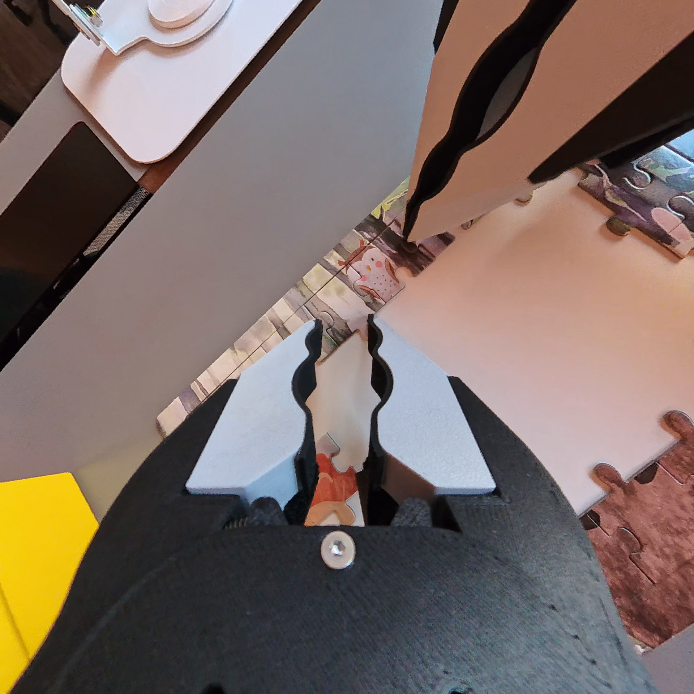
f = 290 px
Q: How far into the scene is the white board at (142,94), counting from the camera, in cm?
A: 21.7
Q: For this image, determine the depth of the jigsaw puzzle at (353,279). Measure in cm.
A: 16.0
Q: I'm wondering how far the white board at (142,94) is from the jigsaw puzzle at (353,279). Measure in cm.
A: 22.4
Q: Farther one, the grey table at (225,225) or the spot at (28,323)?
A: spot at (28,323)
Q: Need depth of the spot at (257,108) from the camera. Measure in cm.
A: 19.2
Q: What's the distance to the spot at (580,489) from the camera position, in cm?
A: 12.2
